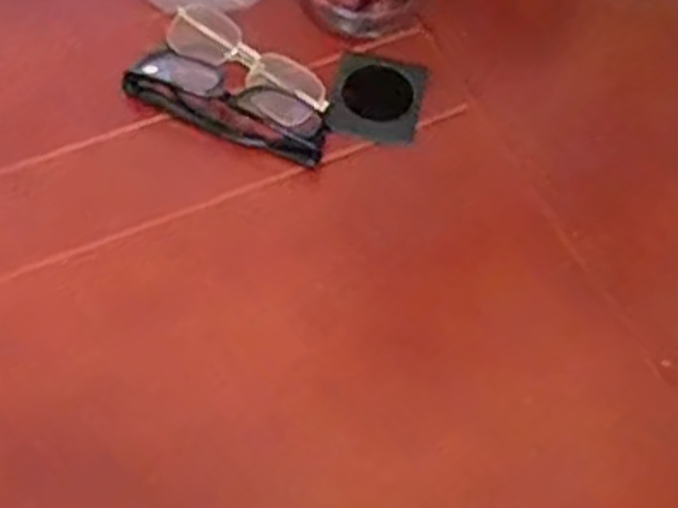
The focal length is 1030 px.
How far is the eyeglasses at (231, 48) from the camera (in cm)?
65.7
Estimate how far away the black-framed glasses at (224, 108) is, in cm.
64.0
